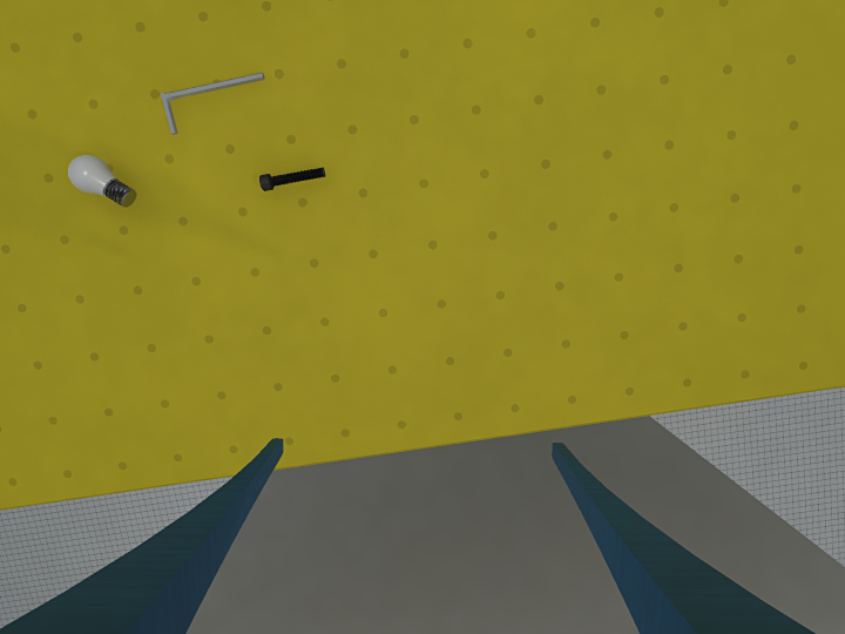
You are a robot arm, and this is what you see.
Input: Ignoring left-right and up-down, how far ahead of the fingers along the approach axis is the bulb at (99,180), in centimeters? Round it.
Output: 15 cm
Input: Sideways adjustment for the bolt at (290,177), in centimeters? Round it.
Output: left 7 cm
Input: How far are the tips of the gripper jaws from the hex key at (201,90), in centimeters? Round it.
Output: 25 cm
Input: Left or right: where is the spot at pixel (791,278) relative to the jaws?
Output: right
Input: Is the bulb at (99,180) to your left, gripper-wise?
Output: yes
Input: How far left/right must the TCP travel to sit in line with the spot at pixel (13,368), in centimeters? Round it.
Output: left 25 cm
